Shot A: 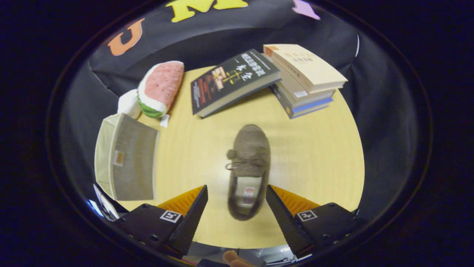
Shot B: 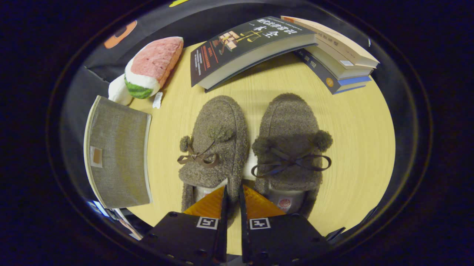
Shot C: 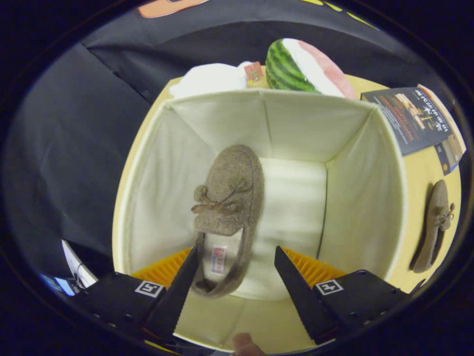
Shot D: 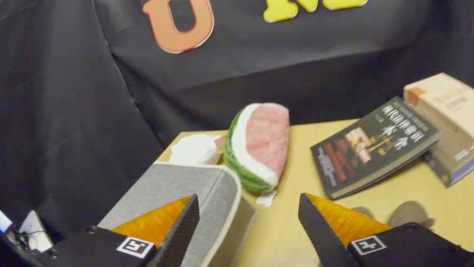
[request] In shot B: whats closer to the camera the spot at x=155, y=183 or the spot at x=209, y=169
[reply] The spot at x=209, y=169.
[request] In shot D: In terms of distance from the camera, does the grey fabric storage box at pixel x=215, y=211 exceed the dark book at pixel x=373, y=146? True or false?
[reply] False.
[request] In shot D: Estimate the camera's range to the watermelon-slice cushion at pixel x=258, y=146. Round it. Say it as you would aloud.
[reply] Forty-five centimetres.
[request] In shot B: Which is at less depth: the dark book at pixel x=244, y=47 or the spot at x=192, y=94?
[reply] The dark book at pixel x=244, y=47.
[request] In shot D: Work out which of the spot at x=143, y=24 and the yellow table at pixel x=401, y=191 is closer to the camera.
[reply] The yellow table at pixel x=401, y=191.
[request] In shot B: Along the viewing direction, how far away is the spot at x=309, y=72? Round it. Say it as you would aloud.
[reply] Twenty centimetres.
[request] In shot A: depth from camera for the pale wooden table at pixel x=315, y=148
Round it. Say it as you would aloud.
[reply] Twenty-seven centimetres.
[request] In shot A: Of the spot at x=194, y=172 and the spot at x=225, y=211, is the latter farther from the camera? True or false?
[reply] False.
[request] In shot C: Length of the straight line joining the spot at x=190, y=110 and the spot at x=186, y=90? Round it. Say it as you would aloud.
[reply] Thirteen centimetres.
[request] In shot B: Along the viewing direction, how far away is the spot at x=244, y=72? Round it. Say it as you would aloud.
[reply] Twenty-two centimetres.
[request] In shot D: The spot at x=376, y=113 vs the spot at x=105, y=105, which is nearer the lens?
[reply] The spot at x=376, y=113.
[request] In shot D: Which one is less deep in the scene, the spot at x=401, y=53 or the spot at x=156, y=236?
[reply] The spot at x=156, y=236.
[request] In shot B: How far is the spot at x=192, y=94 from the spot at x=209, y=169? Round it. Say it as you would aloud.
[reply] Twenty centimetres.
